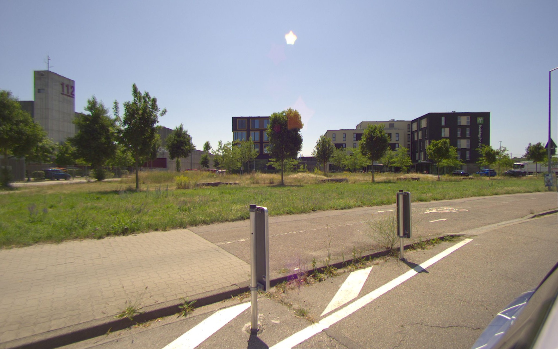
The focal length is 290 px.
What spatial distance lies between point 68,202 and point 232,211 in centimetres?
819

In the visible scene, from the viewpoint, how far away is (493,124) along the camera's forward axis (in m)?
76.2

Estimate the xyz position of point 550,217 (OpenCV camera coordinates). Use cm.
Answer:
(863, 140, 904)

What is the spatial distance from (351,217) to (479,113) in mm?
87176

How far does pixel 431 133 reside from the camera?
77.6 meters

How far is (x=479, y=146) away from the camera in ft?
251

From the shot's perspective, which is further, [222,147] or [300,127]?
[222,147]

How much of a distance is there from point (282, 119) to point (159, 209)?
60.2 feet

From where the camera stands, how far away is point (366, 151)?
109 ft

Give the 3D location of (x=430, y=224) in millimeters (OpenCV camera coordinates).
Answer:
(4097, 1338, 7598)

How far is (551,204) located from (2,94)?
34597mm

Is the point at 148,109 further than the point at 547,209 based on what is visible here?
Yes

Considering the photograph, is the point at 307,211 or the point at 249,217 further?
the point at 307,211

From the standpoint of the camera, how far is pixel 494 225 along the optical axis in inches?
302

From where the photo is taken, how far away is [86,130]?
31355 mm

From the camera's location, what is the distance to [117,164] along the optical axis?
181ft

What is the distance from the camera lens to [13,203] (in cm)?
1137

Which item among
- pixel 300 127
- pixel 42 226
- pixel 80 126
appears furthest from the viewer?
pixel 80 126

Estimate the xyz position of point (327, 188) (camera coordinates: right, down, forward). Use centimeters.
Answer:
(336, 111, 1871)

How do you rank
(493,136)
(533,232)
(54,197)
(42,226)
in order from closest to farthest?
(42,226)
(533,232)
(54,197)
(493,136)

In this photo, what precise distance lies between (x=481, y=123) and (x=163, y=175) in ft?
269

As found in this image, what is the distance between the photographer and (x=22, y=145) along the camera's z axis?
22241 millimetres

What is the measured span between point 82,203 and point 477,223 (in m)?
14.0
